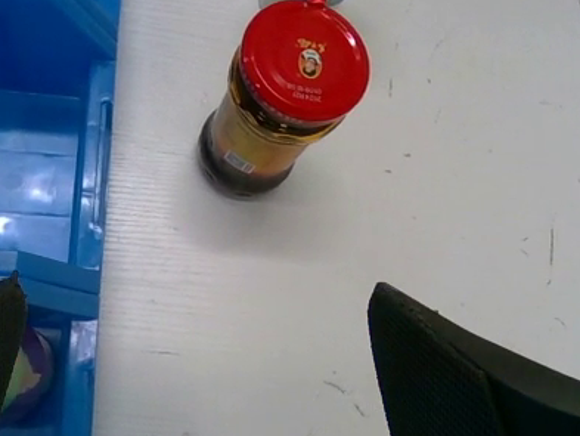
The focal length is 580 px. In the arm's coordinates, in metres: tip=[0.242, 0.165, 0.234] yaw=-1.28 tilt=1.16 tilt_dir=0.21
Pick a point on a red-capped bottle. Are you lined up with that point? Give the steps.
Red-capped bottle: pixel (285, 89)
Spot straight below the gripper: (142, 349)
Error right in the image ~ 0.055 m
Error up in the image ~ 0.113 m
Image right, in the arm's axes = (cos(yaw), sin(yaw)) = (cos(-1.28), sin(-1.28)) = (0.287, -0.958)
Image up, in the arm's axes = (-sin(yaw), cos(yaw)) = (0.958, 0.287)
Move = error right * image right + error up * image up = 0.055 * (0.287, -0.958) + 0.113 * (0.958, 0.287) = (0.124, -0.020) m
Goal = tip + move = (0.242, 0.165) + (0.124, -0.020) = (0.366, 0.145) m
Length of the move = sqrt(0.124**2 + (-0.020)**2) = 0.126 m
Lined up (within 0.02 m)? 0.126 >= 0.02, so no
